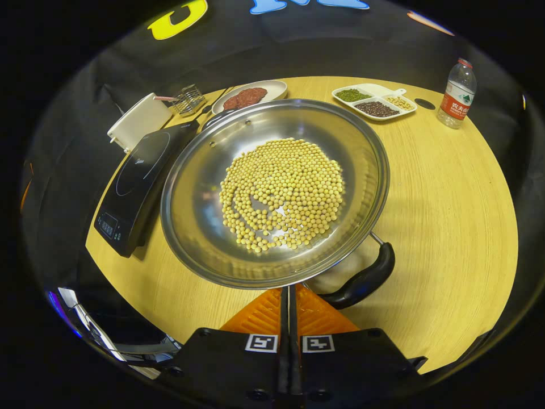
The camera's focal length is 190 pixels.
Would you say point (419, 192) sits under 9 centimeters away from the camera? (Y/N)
N.

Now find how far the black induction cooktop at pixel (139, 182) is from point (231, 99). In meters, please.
It comes to 0.331 meters.

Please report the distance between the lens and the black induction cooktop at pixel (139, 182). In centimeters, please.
The depth is 30.3 centimeters.

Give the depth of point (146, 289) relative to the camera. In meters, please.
0.245 meters or so.

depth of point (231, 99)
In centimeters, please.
Roughly 41.2 centimeters.

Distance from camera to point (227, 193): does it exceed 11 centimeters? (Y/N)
Y.

